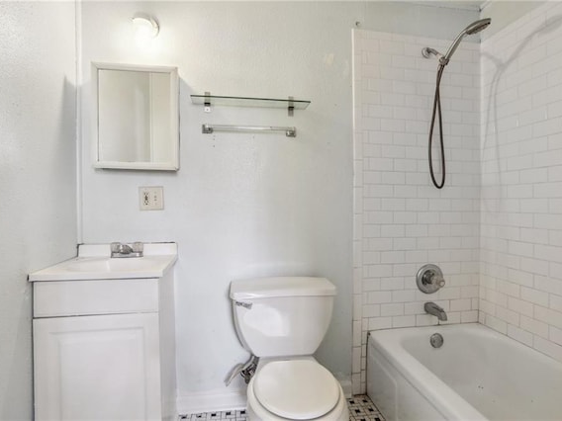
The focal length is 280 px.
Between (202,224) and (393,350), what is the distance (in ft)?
3.74

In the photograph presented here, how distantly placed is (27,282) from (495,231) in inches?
87.1

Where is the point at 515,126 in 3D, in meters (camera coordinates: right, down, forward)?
(1.22, -0.44, 1.47)

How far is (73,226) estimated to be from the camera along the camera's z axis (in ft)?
4.45

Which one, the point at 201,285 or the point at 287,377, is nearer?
the point at 287,377

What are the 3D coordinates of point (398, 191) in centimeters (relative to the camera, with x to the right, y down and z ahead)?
(67, -11, 160)

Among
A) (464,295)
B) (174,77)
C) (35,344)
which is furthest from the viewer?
(464,295)

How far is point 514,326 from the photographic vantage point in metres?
1.49

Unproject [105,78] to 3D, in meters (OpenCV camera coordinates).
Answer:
(-0.84, -0.63, 1.34)

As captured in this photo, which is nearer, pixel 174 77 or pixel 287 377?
pixel 287 377

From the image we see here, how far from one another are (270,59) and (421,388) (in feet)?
5.50

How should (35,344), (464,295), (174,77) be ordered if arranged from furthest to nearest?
(464,295) > (174,77) > (35,344)

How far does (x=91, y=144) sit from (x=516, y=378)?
237 cm

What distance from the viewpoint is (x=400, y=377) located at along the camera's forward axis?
4.17ft

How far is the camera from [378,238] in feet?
5.20

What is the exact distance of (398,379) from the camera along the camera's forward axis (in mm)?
1285

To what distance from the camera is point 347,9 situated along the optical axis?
156 cm

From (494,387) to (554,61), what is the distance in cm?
161

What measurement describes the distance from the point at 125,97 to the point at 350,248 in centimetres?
140

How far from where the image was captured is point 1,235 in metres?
0.90

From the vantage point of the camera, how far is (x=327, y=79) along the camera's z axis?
154 cm

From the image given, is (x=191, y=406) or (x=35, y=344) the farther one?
(x=191, y=406)

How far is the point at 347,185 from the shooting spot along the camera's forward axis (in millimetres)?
1565
